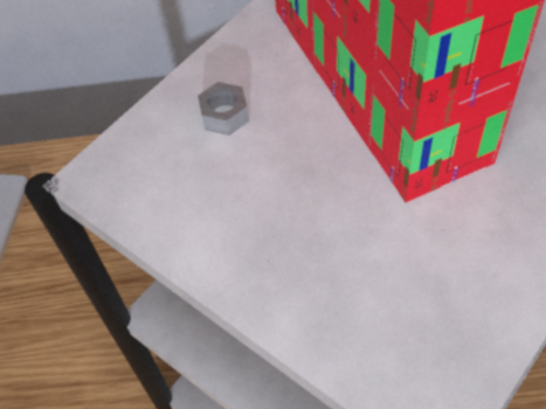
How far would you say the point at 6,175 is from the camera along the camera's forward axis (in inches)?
33.91

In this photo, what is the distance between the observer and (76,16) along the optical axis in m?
0.928

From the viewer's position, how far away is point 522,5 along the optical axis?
301 millimetres

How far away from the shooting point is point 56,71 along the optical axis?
100.3 centimetres

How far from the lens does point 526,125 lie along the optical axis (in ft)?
1.363

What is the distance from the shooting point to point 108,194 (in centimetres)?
40.9

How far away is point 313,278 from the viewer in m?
0.373

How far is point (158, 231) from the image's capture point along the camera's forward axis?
394mm

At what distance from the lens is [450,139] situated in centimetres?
36.1
